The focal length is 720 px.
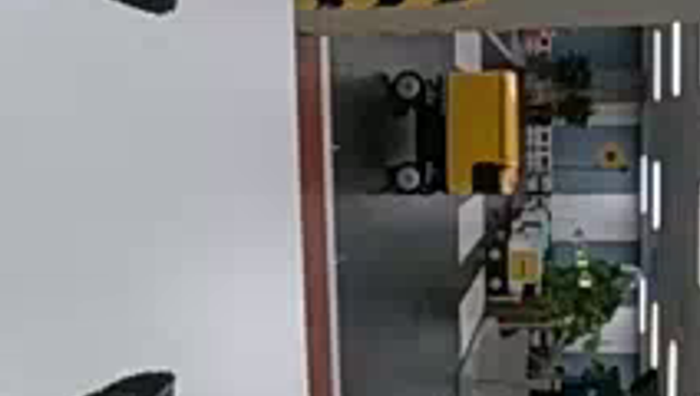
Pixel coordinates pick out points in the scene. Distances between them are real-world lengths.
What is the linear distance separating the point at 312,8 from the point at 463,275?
4770mm

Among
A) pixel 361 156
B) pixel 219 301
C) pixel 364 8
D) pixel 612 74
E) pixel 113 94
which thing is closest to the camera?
pixel 113 94

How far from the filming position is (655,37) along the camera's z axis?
8.612 meters

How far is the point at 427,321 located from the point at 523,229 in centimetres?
434.9

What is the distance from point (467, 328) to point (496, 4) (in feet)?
16.824

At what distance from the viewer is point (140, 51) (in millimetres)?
421

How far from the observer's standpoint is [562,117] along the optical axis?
30.577 ft

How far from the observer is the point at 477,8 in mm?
2293

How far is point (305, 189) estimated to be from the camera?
2956 millimetres

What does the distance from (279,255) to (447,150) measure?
3.613m

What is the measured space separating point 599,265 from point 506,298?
1305 millimetres

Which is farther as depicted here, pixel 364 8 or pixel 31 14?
pixel 364 8

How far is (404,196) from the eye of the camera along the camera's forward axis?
454.5cm

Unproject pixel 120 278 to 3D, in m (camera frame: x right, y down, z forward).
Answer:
(-0.120, 0.043, 0.405)

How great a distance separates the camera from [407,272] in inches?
181.31

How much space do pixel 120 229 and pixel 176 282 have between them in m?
0.067

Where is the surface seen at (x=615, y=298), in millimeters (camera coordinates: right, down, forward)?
(3323, 1264, 8565)

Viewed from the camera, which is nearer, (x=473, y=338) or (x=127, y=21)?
(x=127, y=21)

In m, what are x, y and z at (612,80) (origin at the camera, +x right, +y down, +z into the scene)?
(3.492, -1.562, 9.101)

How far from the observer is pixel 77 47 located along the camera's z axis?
373 millimetres

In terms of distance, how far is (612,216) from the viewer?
9466 millimetres

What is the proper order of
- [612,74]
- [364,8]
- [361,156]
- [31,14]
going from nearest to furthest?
[31,14]
[364,8]
[361,156]
[612,74]

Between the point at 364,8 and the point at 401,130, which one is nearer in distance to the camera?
the point at 364,8
